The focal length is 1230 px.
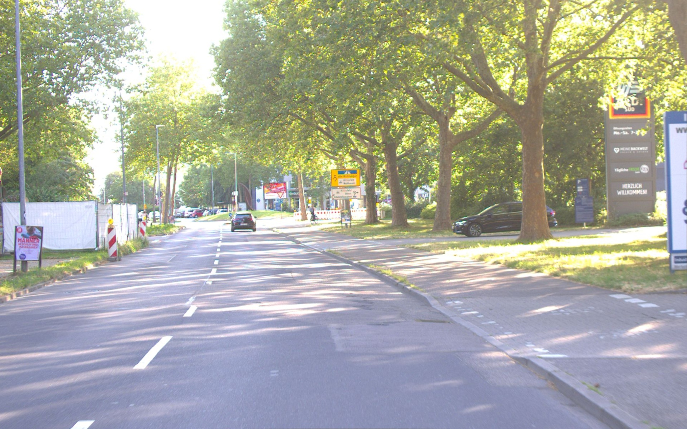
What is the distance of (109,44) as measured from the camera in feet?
183

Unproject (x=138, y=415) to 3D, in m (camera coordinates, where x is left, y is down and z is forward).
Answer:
(1.53, 1.53, 9.23)

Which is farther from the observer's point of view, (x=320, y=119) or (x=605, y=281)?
(x=320, y=119)

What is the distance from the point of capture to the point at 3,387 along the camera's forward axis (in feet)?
36.4

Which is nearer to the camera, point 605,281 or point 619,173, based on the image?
point 605,281

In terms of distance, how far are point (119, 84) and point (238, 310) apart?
40.9m

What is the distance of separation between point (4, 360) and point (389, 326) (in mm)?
5643

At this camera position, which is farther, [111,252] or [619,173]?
[619,173]

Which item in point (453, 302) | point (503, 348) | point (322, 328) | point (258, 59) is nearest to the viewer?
point (503, 348)

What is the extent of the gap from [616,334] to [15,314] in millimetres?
10580

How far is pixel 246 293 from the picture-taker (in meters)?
23.9

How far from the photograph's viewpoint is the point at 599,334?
15500mm

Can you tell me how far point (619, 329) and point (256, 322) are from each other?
16.9ft

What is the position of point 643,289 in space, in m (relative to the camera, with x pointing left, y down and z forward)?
(-5.06, 1.31, 20.54)

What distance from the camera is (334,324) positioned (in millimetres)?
17350

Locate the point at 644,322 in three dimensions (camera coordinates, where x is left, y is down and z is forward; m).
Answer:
(-4.06, 1.50, 16.41)

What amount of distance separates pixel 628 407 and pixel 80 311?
13.0m

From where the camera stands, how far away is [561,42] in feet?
132

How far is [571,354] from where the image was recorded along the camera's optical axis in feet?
44.0

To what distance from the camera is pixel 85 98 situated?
55.7m

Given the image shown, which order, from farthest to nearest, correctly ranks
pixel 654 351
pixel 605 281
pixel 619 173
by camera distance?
pixel 619 173, pixel 605 281, pixel 654 351

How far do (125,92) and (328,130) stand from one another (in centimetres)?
1970

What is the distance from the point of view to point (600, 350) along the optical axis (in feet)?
45.0
